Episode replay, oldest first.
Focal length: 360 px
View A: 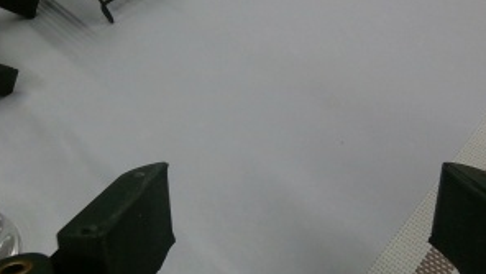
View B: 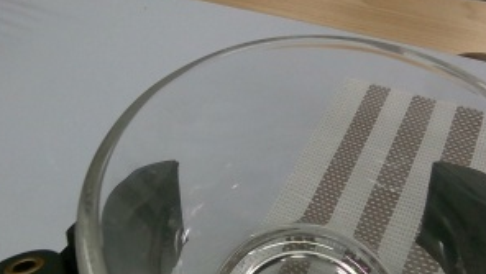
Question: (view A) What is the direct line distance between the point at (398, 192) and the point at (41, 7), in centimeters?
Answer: 33.7

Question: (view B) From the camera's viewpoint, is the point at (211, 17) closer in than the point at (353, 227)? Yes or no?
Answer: No

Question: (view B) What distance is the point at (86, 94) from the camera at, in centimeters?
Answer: 22.8

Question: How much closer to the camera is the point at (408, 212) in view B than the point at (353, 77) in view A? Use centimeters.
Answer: 9.2

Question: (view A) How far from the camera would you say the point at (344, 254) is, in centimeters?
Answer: 15.0

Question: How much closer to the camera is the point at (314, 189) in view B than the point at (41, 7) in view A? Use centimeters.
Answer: 19.1

